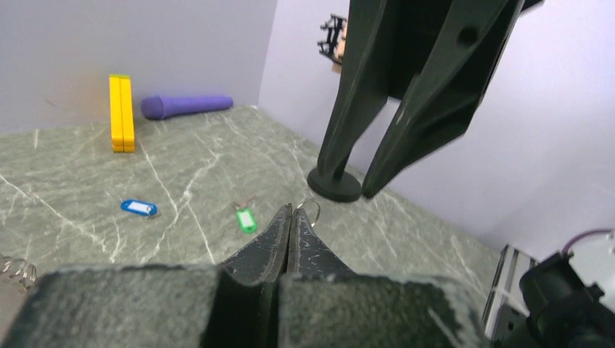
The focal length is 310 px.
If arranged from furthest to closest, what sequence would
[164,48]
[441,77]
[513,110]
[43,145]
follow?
1. [164,48]
2. [513,110]
3. [43,145]
4. [441,77]

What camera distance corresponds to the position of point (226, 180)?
1.790ft

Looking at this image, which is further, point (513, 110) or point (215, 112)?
point (215, 112)

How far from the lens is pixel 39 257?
0.334 metres

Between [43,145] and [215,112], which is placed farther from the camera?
[215,112]

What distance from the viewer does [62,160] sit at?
1.554ft

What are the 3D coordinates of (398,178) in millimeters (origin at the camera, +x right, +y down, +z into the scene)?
(207, 6, 706)

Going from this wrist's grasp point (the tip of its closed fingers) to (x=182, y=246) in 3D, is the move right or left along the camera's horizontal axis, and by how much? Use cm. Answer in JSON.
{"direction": "left", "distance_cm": 15.3}

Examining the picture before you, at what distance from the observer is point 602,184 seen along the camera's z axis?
50.1 centimetres

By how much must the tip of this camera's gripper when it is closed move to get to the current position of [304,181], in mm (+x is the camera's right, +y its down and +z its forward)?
(3, -6, 462)

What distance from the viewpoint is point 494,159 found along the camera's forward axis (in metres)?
0.584

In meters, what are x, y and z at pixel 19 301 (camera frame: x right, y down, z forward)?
(-0.268, 0.117, 0.289)

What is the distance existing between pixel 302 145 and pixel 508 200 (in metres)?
0.441

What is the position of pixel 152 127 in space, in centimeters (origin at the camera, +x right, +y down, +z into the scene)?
(-31.1, -9.7, 63.0)

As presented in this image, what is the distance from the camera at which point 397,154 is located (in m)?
0.144

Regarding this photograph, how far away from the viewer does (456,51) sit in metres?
0.130

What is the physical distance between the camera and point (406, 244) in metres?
0.529

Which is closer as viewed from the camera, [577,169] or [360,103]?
[360,103]

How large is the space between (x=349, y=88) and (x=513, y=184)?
561 mm

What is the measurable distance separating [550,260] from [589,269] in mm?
38

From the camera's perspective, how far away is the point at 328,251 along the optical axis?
9.2cm

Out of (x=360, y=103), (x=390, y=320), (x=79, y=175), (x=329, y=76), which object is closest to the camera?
(x=390, y=320)

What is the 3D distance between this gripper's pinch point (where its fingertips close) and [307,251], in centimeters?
6.0

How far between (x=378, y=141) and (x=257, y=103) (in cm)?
38.6

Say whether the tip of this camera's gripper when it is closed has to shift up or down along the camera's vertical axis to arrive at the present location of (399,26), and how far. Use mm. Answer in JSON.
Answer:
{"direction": "up", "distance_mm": 97}

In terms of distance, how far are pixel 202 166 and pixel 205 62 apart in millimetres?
291

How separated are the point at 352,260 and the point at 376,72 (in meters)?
0.347
